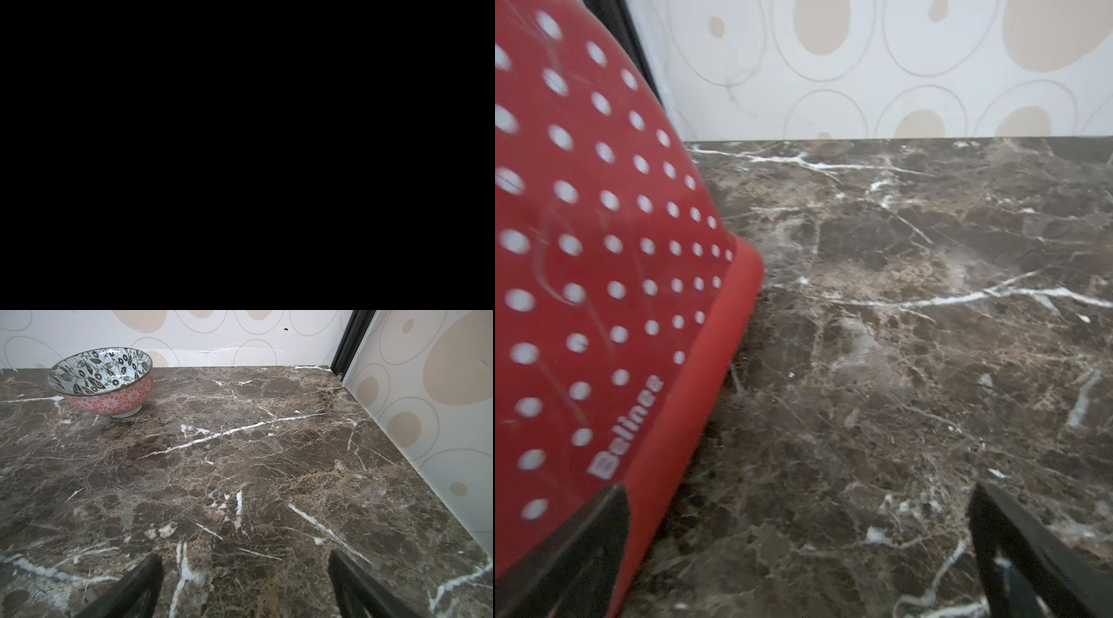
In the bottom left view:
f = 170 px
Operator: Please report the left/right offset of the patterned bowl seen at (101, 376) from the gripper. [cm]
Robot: 22.1 centimeters left.
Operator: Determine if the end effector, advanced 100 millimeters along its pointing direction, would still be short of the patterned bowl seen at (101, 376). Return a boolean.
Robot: True
